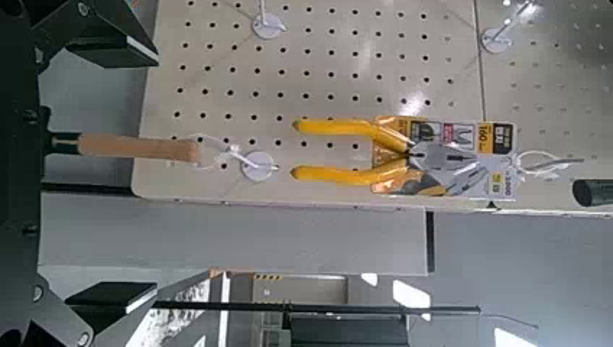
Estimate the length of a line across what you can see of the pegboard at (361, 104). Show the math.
True size: about 39.1 cm
Opposite edges: (145, 104), (480, 104)
Size in the image = 480 - 145 = 335 px
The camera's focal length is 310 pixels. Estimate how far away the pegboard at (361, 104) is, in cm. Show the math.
Distance = focal length * true size / size in the image = 310 * 39.1 / 335 = 36.2 cm
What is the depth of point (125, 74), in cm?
38.7
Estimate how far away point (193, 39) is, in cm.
37.1
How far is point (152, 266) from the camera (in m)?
0.35
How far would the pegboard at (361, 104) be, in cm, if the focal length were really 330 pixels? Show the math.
Distance = focal length * true size / size in the image = 330 * 39.1 / 335 = 38.5 cm
